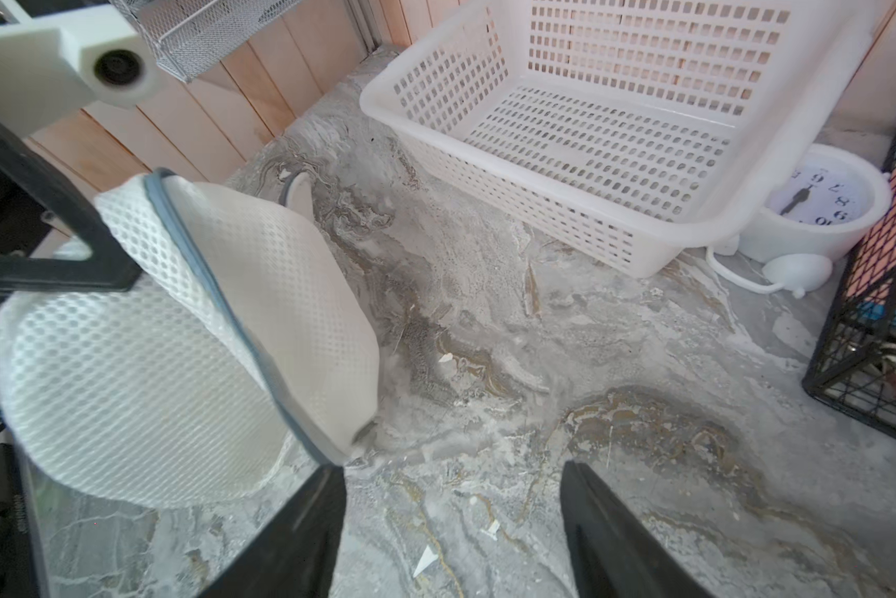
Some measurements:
Q: sideways move needed to align with the basket at (619, 108), in mm? Answer in a sentence.
A: Measured left/right from the fingertips, the basket at (619, 108) sits 185 mm to the right.
Q: Would the gripper still be short of the basket at (619, 108) after advancing 700 mm in the direction it points?
A: No
